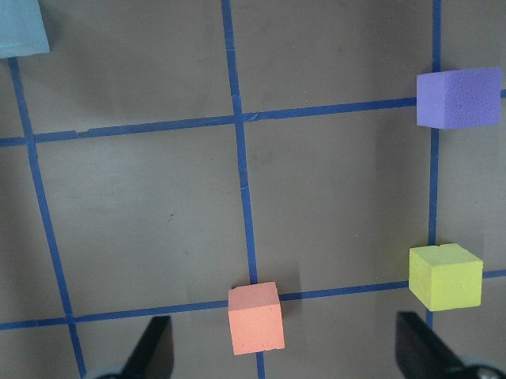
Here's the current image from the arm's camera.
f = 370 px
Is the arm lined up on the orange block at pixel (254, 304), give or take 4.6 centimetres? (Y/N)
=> N
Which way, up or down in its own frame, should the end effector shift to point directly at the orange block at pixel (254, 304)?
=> down
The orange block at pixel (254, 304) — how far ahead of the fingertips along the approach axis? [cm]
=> 26.2 centimetres
